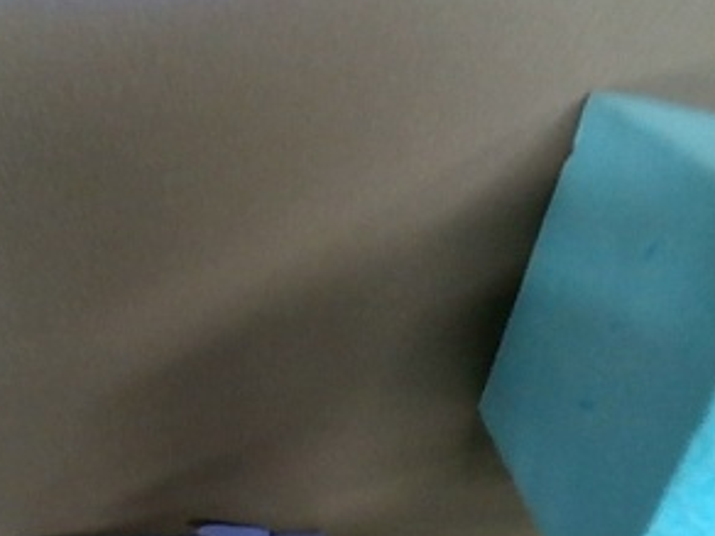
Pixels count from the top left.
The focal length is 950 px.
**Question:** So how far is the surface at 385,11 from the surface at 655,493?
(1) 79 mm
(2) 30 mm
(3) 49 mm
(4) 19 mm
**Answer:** (1)

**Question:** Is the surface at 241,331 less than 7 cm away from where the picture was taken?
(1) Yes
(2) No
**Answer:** (2)

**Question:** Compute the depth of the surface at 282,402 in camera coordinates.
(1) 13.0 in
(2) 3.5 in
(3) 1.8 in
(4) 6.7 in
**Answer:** (4)

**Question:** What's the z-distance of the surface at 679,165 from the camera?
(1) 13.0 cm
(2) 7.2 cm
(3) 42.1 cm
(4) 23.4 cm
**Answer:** (1)

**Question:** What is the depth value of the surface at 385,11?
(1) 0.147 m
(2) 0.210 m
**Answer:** (1)

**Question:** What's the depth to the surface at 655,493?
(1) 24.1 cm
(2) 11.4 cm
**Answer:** (2)

